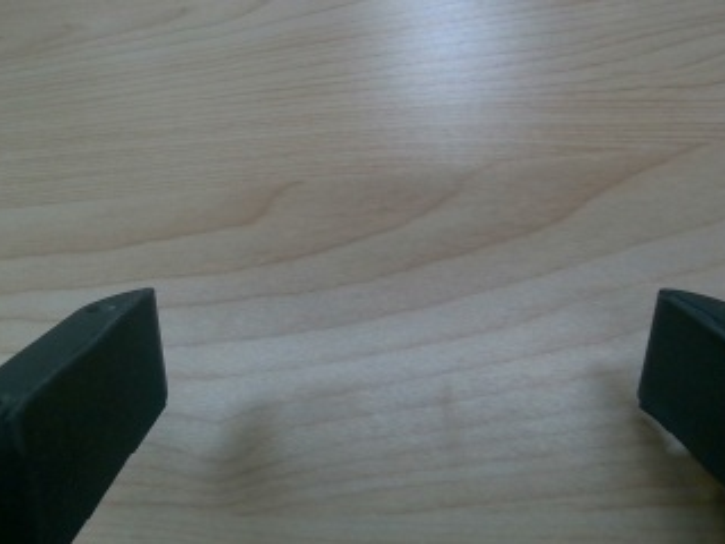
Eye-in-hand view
Q: Give the depth of the spot at pixel [350, 89] relative to the camera. Answer in m. No need to be exact.
A: 0.16m
Q: How far away from the viewer does the spot at pixel [60, 214] sit, in m? No need to be exact.
A: 0.15m
Q: Need the closer of the spot at pixel [161, 23] and the spot at pixel [436, 409] to the camera.
A: the spot at pixel [436, 409]
Q: Give me the depth of the spot at pixel [585, 173]. Answer in m. No need to be exact.
A: 0.13m
Q: Depth to the spot at pixel [708, 121], please. Answer in m. No need to be exact.
A: 0.13m
Q: Give an estimate of the distance between the spot at pixel [585, 173] and the spot at pixel [436, 409]. Answer in m. No need to be exact.
A: 0.07m
